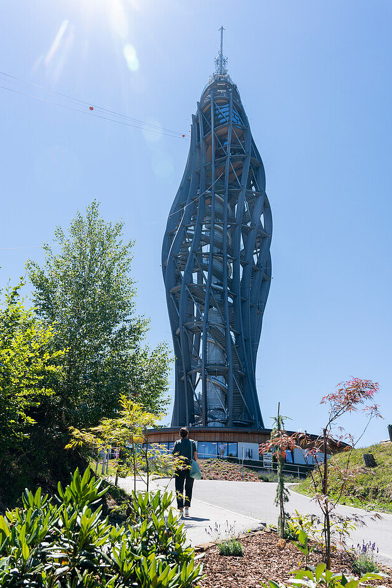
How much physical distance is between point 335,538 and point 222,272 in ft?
129

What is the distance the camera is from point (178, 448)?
8.76 metres

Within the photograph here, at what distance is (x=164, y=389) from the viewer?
589 inches

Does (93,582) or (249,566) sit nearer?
(93,582)

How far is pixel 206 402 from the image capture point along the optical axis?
130 feet

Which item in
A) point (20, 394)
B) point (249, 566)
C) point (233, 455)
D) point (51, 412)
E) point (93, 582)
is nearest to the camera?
point (93, 582)

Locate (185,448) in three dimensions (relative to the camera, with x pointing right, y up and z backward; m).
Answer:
(-0.24, -3.43, -8.68)

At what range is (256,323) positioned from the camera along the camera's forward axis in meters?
47.1

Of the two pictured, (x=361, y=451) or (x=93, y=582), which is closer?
(x=93, y=582)

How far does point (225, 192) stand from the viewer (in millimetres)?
46969

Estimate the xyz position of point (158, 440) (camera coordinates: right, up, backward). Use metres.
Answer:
(-3.42, -13.47, -35.86)

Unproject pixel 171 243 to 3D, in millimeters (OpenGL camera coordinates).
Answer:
(-3241, 6660, -51193)

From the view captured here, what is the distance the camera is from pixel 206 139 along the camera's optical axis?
53.2 m

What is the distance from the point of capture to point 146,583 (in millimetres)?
2570

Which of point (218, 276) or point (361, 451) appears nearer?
point (361, 451)

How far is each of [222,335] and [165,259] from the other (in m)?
12.8

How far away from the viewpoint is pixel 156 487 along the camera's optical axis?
14048 millimetres

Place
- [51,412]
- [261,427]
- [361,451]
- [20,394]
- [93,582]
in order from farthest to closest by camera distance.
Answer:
1. [261,427]
2. [361,451]
3. [51,412]
4. [20,394]
5. [93,582]

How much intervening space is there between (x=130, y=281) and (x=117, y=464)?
27.5ft

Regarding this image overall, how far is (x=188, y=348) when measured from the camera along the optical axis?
148 feet

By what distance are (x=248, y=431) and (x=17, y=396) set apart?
27585 mm

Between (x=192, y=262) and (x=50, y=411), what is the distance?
3357cm

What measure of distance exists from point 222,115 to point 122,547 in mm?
58308
